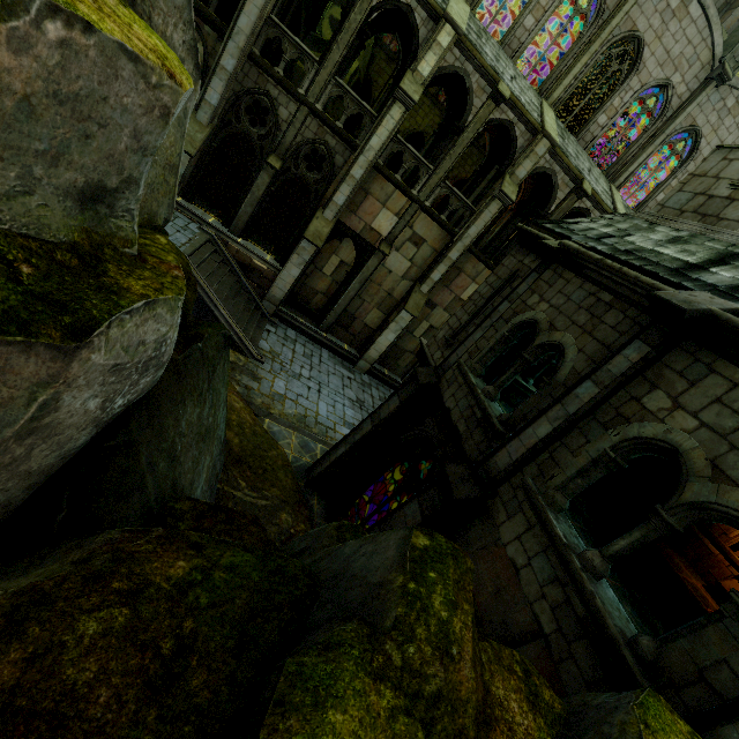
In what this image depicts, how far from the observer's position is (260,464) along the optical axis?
33.8ft

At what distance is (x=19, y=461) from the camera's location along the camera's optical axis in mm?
2562

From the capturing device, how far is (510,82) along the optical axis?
1600 cm

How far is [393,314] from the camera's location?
1988 centimetres

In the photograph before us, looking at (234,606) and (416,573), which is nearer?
(416,573)

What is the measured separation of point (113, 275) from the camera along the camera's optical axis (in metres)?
2.59

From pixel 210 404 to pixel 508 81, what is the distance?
18.4m

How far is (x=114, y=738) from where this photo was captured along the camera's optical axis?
85.7 inches

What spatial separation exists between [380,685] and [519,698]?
1614 millimetres

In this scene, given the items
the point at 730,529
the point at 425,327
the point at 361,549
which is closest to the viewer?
the point at 361,549

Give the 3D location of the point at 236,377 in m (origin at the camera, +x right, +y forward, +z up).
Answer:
(-4.94, 13.69, -0.28)

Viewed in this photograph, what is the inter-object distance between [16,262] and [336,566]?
3366 mm

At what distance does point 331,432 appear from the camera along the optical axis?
49.1ft

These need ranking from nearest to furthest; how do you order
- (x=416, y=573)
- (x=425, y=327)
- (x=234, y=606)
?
(x=416, y=573), (x=234, y=606), (x=425, y=327)

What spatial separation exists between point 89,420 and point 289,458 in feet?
30.6

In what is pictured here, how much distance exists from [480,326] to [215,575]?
26.8ft

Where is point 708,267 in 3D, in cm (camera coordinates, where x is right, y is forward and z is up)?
(564, 614, 170)

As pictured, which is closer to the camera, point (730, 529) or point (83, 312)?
point (83, 312)

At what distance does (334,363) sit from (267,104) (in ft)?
38.3

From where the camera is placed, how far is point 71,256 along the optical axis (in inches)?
94.3

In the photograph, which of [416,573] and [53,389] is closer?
[53,389]

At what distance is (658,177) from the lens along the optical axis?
26.1 metres

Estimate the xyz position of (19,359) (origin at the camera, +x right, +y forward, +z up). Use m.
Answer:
(-1.95, 2.06, 0.05)
